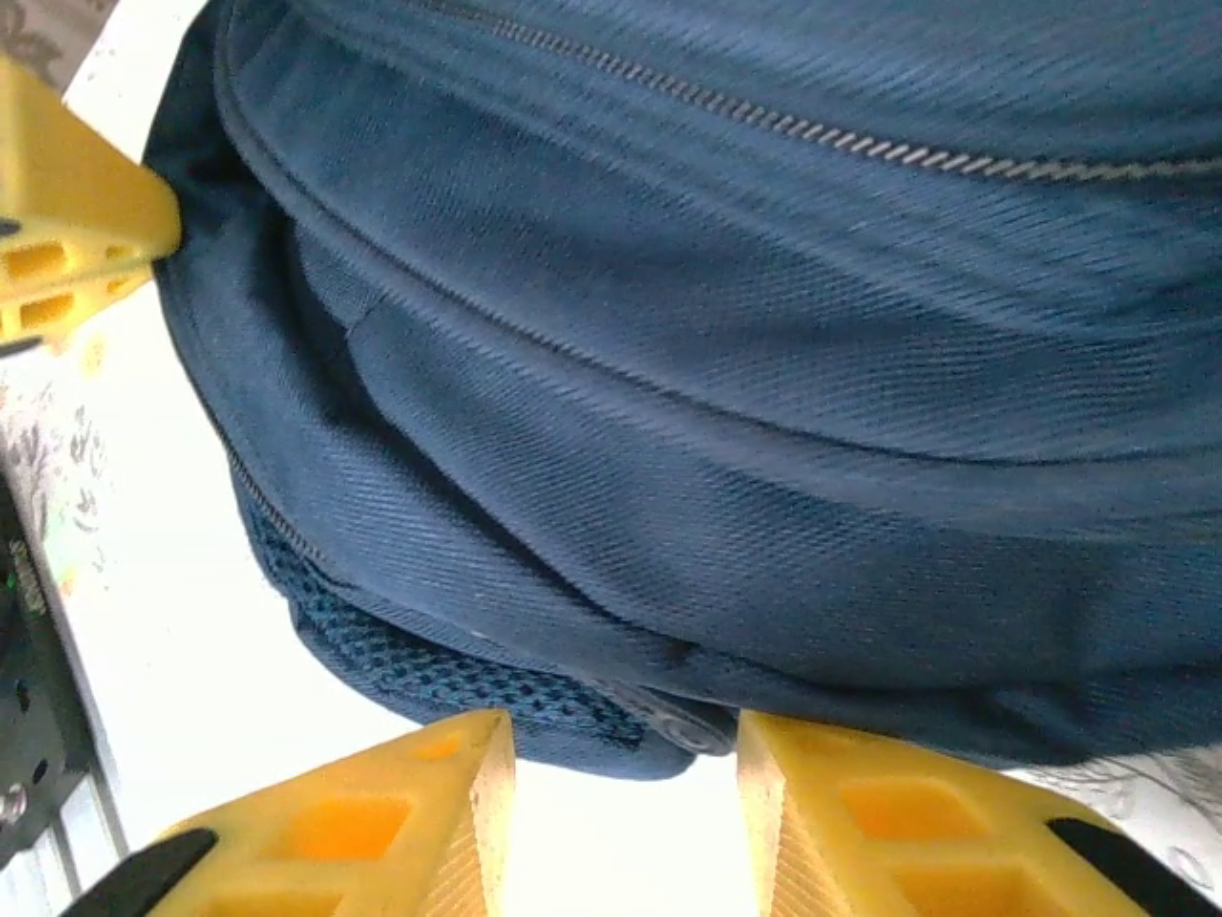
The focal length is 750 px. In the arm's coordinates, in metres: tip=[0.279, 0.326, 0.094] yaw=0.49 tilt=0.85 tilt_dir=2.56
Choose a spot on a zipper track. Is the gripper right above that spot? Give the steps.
Zipper track: pixel (728, 106)
Going straight down, the gripper lands at: (652, 737)
Error right in the picture: about 0.028 m
Error up in the picture: about 0.061 m
Picture right, in the arm's axes = (cos(yaw), sin(yaw)) = (cos(0.49), sin(0.49)) = (0.882, 0.471)
Picture up, in the arm's axes = (-sin(yaw), cos(yaw)) = (-0.471, 0.882)
Move = error right * picture right + error up * picture up = 0.028 * (0.882, 0.471) + 0.061 * (-0.471, 0.882) = (-0.004, 0.067) m
New position = tip + move = (0.279, 0.326) + (-0.004, 0.067) = (0.275, 0.393) m
Distance to move = sqrt((-0.004)^2 + 0.067^2) = 0.067 m
Lined up (within 0.02 m)? 0.067 >= 0.02, so no
